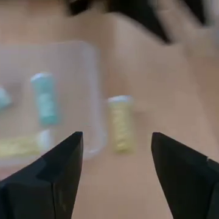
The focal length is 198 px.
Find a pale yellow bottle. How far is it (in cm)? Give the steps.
Pixel: (121, 123)
Opposite edges: (119, 95), (123, 153)
Apparent size = sqrt((123 - 119)**2 + (153 - 95)**2) = 58 px
Real size ~ 7.5 cm
Distance = focal length * real size / apparent size = 198 * 7.5 / 58 = 25.6 cm
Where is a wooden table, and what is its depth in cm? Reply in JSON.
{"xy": [196, 103], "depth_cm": 25.9}
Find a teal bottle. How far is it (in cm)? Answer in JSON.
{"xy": [44, 98], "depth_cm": 26.0}
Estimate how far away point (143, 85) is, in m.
0.27
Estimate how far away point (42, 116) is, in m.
0.25
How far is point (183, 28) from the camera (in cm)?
31.9
